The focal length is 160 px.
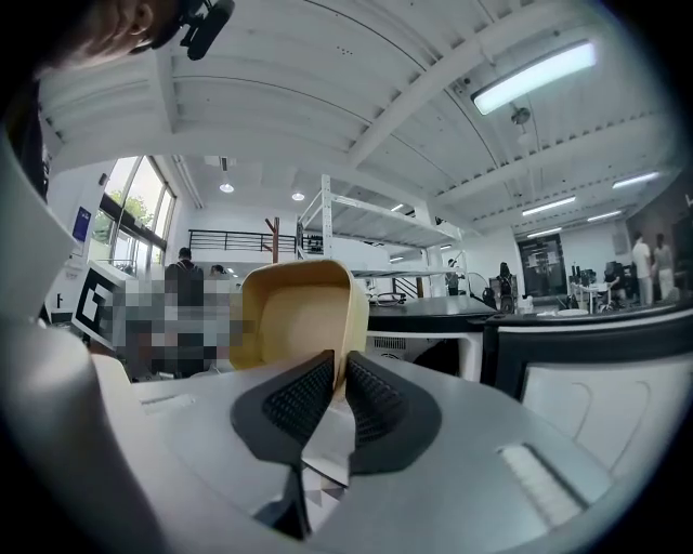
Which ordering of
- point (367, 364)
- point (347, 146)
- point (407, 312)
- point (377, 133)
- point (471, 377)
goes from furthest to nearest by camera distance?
point (347, 146) > point (377, 133) > point (407, 312) > point (471, 377) > point (367, 364)

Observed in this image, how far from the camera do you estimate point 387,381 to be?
6.8 cm

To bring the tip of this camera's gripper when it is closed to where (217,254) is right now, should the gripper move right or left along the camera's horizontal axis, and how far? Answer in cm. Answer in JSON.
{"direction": "left", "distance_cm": 478.9}

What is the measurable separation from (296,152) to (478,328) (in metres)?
1.929

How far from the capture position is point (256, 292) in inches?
7.01

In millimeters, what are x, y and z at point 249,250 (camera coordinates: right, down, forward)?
(-3699, -836, 5765)

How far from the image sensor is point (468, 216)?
3.318 metres

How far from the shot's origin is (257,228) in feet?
19.265

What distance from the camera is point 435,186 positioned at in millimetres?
2388

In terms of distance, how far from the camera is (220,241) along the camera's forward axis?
5.319m

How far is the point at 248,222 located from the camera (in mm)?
5715

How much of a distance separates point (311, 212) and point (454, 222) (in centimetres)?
325.2

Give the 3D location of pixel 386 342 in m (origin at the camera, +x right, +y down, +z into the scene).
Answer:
(0.111, 0.192, 0.417)

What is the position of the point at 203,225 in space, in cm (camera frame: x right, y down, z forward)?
(-541.1, -177.1, 493.0)

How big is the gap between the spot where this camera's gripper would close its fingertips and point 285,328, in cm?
8.2

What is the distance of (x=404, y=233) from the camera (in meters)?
1.656

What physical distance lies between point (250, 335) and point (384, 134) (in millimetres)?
1823

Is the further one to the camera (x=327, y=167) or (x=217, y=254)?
(x=217, y=254)

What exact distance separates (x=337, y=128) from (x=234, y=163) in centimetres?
363.2

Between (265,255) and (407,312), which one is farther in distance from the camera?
(265,255)

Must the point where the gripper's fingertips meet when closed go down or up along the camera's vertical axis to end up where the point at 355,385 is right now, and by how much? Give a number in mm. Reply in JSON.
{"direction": "down", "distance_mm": 19}

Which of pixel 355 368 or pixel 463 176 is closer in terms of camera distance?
pixel 355 368

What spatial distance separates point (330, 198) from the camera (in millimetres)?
922

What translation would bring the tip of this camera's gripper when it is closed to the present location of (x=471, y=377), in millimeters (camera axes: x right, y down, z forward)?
(161, 76, 43)

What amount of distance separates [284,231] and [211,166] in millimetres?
3464

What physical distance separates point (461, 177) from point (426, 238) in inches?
56.02

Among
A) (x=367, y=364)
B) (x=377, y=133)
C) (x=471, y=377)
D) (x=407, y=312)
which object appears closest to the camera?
(x=367, y=364)
